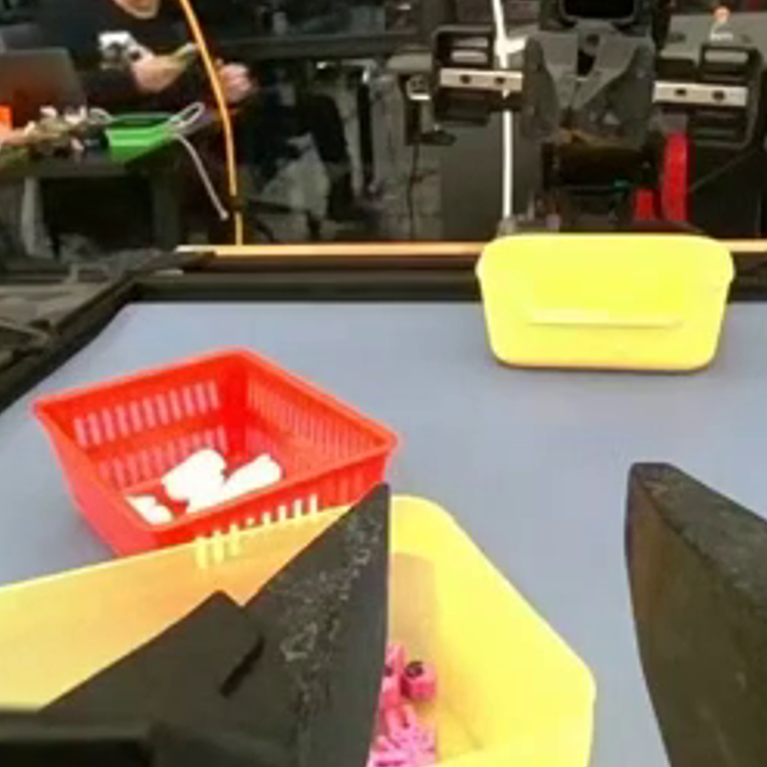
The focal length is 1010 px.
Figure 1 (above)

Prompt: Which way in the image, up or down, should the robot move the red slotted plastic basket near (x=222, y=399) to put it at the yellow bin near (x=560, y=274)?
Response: up

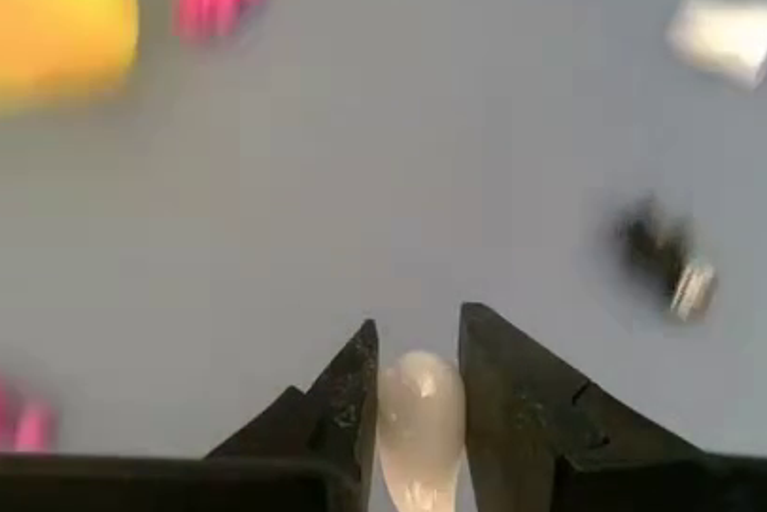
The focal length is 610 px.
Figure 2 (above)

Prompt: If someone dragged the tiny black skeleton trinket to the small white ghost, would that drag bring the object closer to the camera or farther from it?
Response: closer

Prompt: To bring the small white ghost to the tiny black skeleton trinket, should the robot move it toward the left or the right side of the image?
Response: right

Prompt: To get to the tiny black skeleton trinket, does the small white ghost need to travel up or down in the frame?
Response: up

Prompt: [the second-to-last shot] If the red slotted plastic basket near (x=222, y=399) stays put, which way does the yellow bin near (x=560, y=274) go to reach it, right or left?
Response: left

